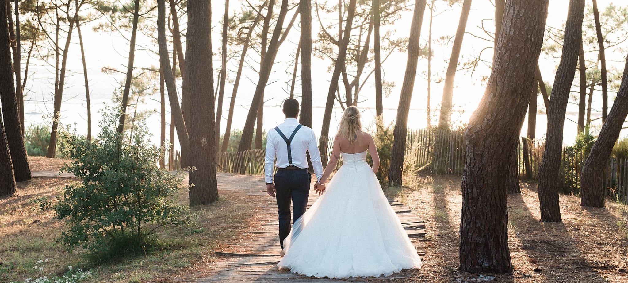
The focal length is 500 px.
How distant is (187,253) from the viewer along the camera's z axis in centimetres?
600

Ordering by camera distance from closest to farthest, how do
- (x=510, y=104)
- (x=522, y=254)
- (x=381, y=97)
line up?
1. (x=510, y=104)
2. (x=522, y=254)
3. (x=381, y=97)

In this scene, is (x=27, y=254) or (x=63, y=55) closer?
(x=27, y=254)

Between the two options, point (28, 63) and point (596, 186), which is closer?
point (596, 186)

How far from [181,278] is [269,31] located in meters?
21.6

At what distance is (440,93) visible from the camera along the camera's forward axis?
2445 cm

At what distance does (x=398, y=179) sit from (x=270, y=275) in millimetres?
6943

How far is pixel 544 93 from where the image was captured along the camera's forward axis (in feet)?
58.2

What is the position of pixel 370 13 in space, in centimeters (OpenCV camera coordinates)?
(233, -523, 2050)

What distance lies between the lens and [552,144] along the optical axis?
746 cm

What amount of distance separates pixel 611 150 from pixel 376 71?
34.7 ft

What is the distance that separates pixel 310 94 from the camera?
1420 centimetres

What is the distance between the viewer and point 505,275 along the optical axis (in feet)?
15.1

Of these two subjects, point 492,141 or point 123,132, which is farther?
point 123,132

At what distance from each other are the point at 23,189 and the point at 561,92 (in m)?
11.9

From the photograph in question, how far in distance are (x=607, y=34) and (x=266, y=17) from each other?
47.9 feet

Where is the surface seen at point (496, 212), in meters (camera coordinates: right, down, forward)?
(1.68, 0.66, 4.60)

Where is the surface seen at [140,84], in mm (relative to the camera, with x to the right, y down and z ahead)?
(-9939, -3243, 28641)

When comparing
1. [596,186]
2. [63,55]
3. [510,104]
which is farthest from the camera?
[63,55]

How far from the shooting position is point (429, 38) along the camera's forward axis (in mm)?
25062

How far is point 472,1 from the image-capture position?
15891mm

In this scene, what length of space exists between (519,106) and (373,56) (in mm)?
22486

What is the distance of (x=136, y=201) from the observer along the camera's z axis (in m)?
6.19
